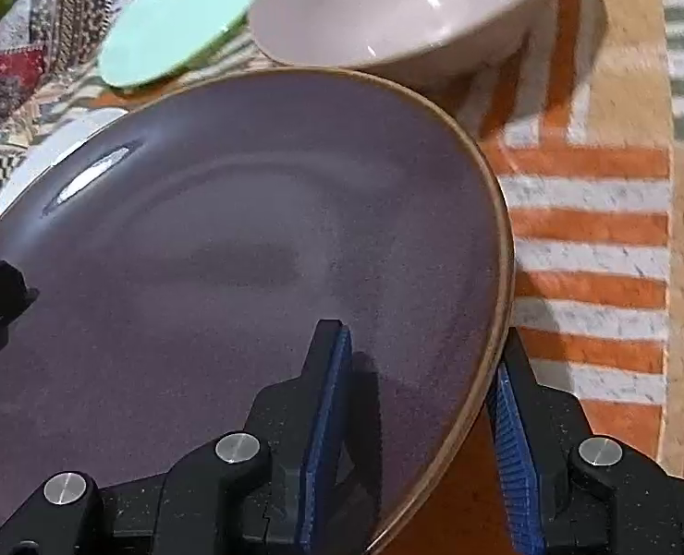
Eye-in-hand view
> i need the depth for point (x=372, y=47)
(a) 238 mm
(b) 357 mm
(a) 238 mm
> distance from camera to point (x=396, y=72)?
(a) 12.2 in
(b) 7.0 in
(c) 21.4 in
(b) 7.0 in
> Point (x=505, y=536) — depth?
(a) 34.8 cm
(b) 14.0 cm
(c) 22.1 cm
(b) 14.0 cm
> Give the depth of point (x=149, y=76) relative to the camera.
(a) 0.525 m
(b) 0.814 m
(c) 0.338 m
(c) 0.338 m
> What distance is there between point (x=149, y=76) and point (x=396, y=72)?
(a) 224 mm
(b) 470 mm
(a) 224 mm
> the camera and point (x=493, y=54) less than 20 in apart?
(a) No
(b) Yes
(b) Yes
